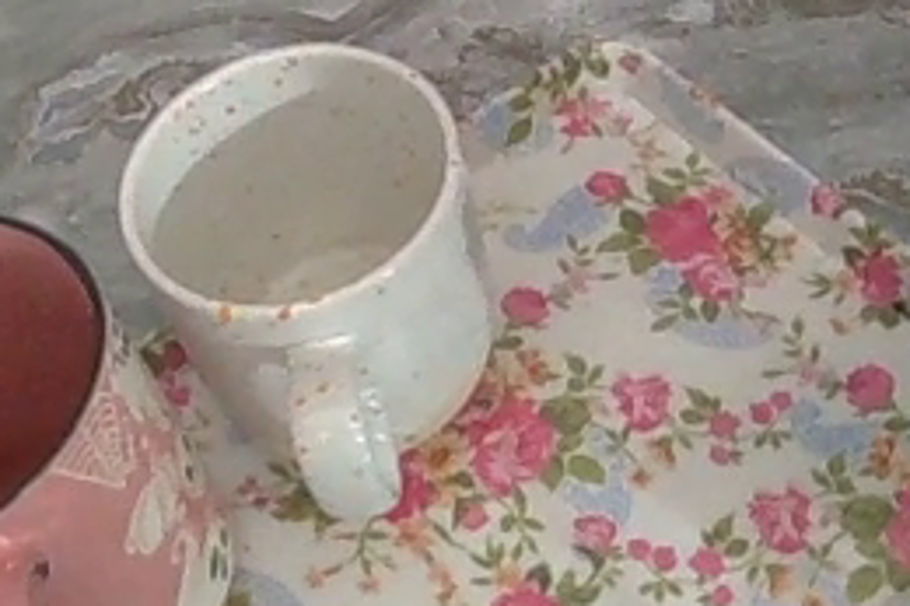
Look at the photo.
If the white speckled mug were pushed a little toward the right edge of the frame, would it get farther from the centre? no
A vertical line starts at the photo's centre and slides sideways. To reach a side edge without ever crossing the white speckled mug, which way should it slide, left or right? right
